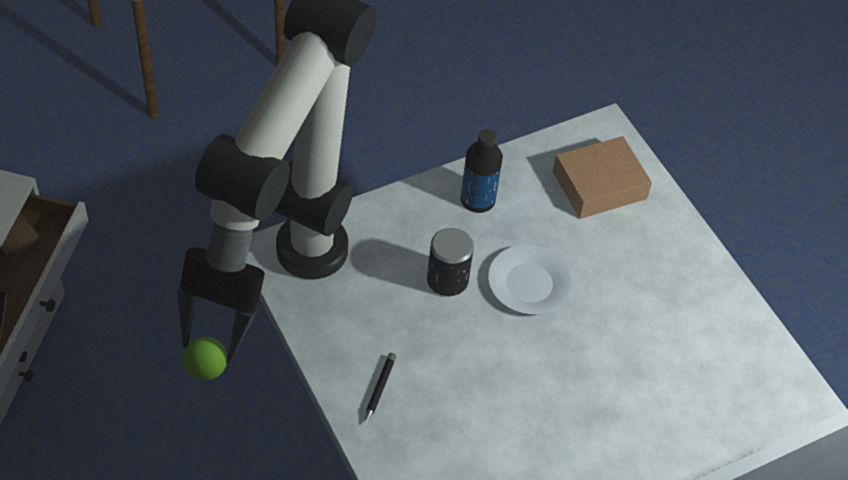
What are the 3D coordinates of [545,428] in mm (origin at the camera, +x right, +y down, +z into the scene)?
(200, 310, 2320)

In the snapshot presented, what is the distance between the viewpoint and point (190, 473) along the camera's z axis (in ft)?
10.297

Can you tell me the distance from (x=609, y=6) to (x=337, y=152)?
200.3cm

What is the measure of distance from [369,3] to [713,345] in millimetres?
1930

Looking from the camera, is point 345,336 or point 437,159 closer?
point 345,336

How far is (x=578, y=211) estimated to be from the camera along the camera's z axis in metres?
2.573

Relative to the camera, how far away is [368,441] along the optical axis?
7.501 feet

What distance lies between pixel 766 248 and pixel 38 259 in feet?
5.900

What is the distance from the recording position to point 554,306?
244.3 centimetres

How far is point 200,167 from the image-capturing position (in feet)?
6.769

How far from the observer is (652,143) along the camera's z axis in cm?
378.9

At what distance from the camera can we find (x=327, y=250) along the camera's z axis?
2456 mm

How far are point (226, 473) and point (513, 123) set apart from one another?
126.2 centimetres

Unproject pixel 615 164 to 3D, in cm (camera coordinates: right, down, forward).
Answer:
(35.2, -13.9, 259.4)

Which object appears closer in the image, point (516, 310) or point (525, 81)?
point (516, 310)

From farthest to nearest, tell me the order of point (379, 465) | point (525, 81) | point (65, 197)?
point (525, 81) → point (65, 197) → point (379, 465)

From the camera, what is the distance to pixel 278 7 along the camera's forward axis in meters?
3.671
